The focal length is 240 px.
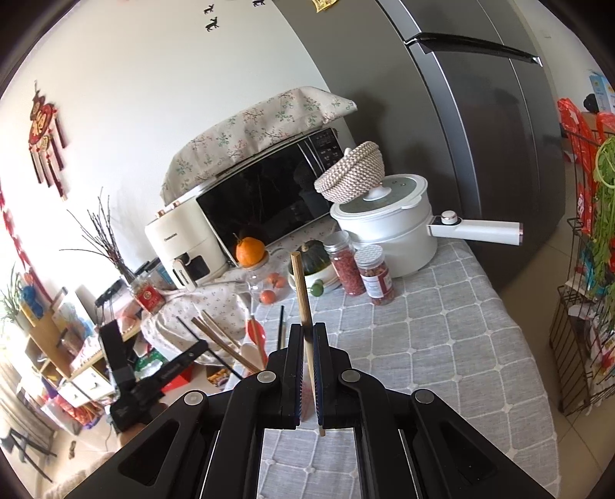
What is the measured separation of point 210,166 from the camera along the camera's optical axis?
1.782 feet

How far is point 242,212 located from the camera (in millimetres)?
648

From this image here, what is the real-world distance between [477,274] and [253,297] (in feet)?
2.024

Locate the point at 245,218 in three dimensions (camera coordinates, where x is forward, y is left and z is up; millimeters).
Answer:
(659, 184, 150)

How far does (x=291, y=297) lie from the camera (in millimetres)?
646

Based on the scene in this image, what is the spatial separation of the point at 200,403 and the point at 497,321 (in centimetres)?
43.2

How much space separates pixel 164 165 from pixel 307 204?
646 millimetres

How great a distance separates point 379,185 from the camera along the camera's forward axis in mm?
480

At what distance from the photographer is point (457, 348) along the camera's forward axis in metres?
0.316

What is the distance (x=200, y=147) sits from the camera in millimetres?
524

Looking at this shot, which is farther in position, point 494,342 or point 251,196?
point 251,196

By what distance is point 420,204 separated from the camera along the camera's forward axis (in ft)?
1.386

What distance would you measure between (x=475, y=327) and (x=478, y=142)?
0.408m

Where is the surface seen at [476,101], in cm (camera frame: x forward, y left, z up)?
(33.4, -38.6, 39.0)

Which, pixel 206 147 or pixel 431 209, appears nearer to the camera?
pixel 431 209

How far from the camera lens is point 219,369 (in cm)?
81.2

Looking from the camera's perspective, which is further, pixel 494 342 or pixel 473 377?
pixel 494 342

